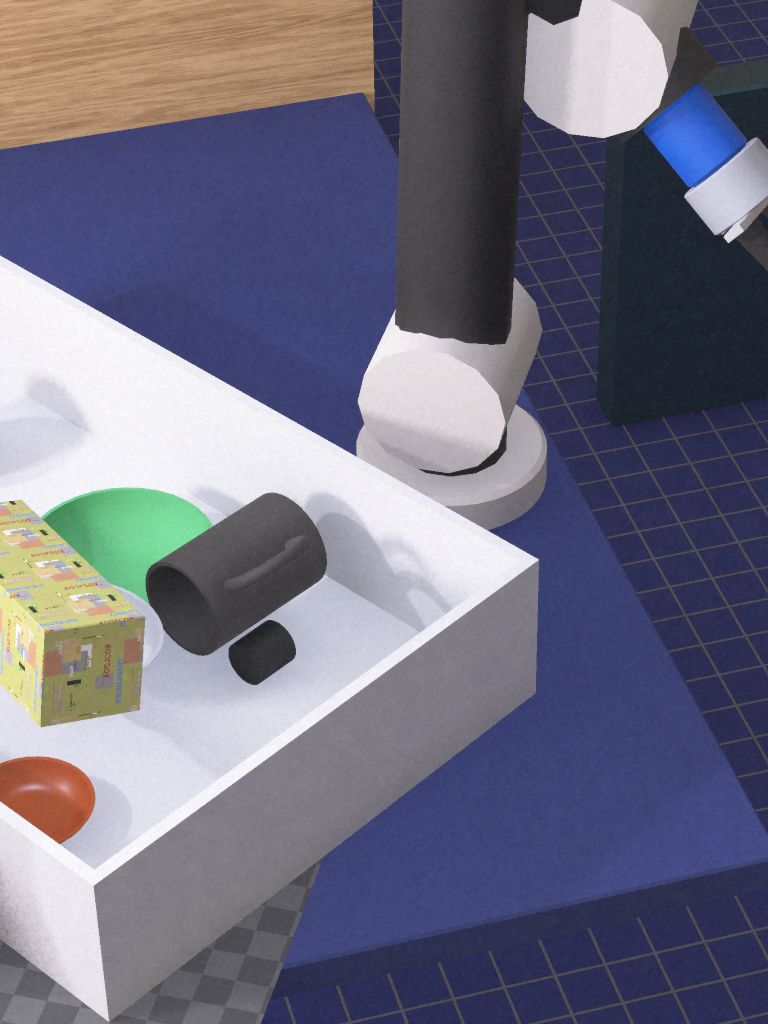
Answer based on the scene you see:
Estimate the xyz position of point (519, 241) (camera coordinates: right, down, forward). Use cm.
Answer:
(17.5, -34.8, 362.9)

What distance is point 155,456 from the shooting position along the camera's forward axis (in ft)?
6.988

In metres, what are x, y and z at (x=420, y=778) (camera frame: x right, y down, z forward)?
(0.024, 0.178, 1.880)

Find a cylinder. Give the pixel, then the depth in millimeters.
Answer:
(262,652), 1937 millimeters

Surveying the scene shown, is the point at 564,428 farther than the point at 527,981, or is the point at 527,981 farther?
the point at 564,428

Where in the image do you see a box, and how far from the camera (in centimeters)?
(63, 627), 173.4 centimeters

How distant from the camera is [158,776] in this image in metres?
1.885

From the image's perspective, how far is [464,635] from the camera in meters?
1.843

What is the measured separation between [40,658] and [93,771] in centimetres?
17.5

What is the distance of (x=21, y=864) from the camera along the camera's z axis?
5.587 feet

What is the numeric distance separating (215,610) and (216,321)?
1.515 ft

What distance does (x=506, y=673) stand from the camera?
6.253 ft

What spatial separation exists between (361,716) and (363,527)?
0.226m

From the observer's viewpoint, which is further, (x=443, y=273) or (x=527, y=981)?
(x=527, y=981)

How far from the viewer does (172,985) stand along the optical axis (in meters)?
1.745

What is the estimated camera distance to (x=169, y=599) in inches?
77.13

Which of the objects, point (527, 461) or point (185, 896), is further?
point (527, 461)

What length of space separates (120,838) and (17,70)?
0.884 metres

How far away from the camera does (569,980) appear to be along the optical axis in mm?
2651
